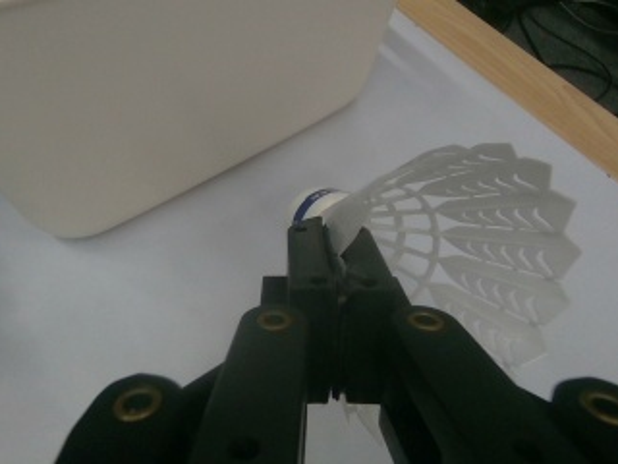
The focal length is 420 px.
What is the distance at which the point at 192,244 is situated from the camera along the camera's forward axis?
0.242 meters

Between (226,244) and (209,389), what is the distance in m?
0.184

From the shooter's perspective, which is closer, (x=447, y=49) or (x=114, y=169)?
(x=114, y=169)

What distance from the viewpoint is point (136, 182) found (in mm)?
211

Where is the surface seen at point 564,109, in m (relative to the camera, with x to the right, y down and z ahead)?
(0.226, -0.109, 0.384)

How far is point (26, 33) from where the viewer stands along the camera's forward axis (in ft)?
0.392

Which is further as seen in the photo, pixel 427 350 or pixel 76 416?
pixel 76 416

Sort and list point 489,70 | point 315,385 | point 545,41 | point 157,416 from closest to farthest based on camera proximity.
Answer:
point 157,416
point 315,385
point 489,70
point 545,41

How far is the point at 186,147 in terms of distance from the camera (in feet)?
0.703

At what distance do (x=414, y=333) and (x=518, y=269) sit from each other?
0.299 ft

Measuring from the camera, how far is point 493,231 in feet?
0.475

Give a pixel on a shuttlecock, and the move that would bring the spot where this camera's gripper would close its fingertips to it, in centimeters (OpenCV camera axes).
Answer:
(462, 240), offset (5.1, -0.3, 3.7)

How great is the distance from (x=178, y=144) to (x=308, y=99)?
9.1 centimetres

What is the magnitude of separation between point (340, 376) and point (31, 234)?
0.223m

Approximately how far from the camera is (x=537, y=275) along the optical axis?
0.142 metres

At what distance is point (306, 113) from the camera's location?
269mm

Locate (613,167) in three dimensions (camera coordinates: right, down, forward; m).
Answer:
(0.247, -0.053, 0.356)

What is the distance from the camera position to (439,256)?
15.4 cm
